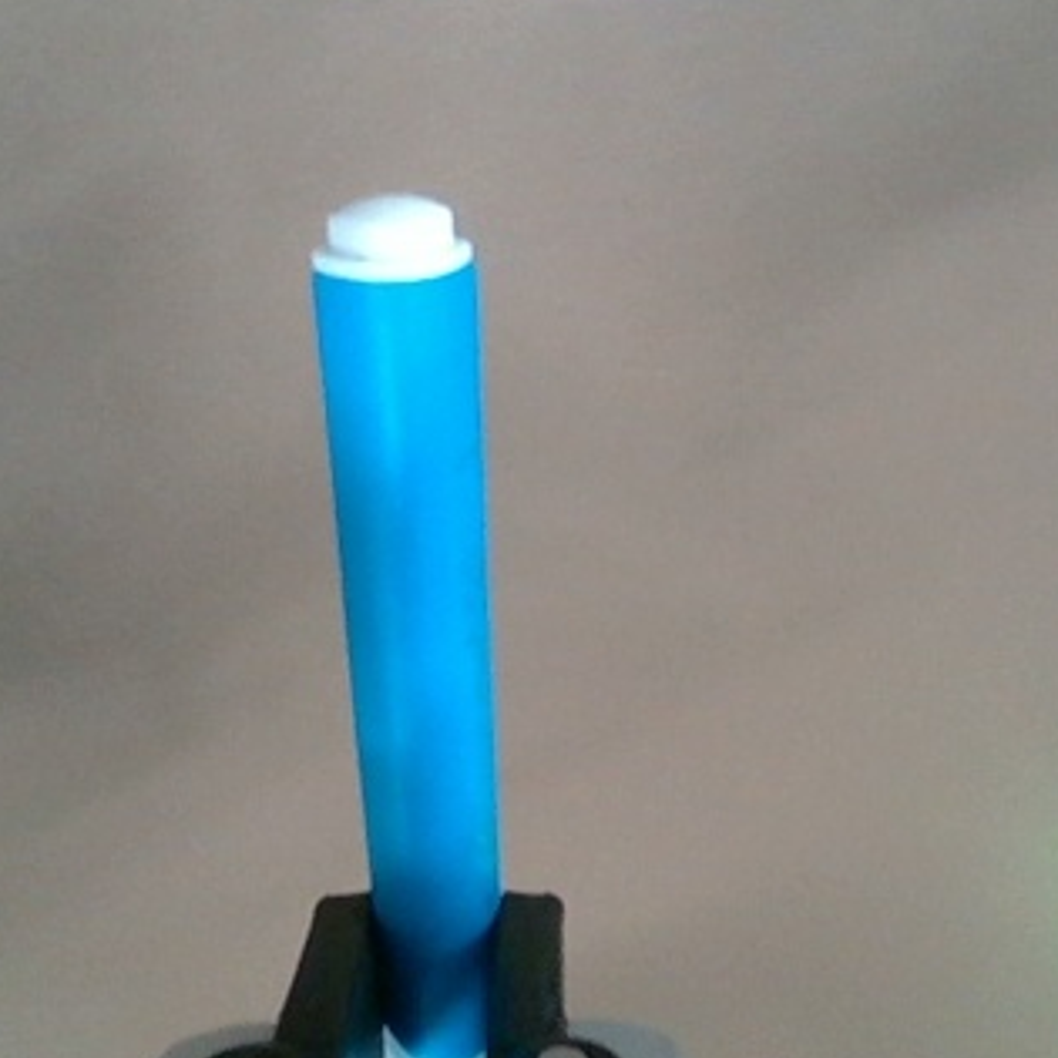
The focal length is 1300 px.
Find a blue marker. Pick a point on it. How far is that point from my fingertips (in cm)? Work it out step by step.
Where the fingertips would meet: at (436, 965), depth ≈ 16.4 cm
Blue marker: at (391, 270), depth ≈ 11.0 cm
Forward = object depth - fingertip depth = 11.0 - 16.4 = -5.4 cm
Right of the fingertips ≈ 0.0 cm
Down from the fingertips ≈ -7.8 cm
Distance = √(forward² + right² + down²) = √((-5.4)² + 0.0² + (-7.8)²) = 9.5 cm
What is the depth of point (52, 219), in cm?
24.2
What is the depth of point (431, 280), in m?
0.111
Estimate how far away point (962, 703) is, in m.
0.375
